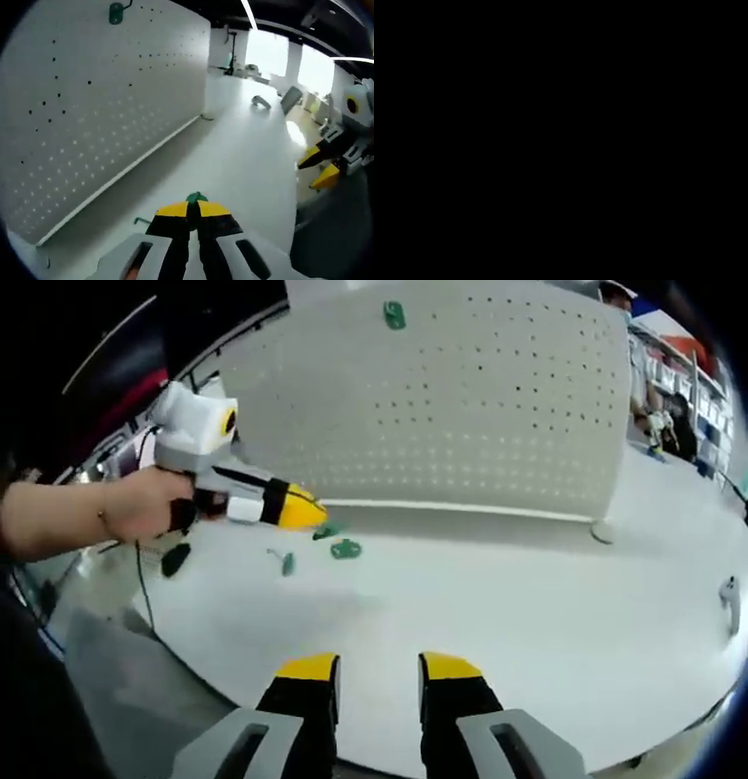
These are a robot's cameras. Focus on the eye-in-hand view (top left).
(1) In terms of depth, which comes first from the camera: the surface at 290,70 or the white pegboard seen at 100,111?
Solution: The white pegboard seen at 100,111
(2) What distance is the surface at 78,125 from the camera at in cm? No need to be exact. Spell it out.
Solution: Fifteen centimetres
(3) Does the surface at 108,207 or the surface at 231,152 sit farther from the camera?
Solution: The surface at 231,152
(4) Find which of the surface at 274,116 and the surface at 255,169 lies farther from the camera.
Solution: The surface at 274,116
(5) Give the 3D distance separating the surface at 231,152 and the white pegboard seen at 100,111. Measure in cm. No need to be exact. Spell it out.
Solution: Thirty-two centimetres
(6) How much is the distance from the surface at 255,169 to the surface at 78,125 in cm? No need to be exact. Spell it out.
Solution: Thirty-eight centimetres
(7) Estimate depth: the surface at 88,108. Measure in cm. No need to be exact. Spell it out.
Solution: Sixteen centimetres
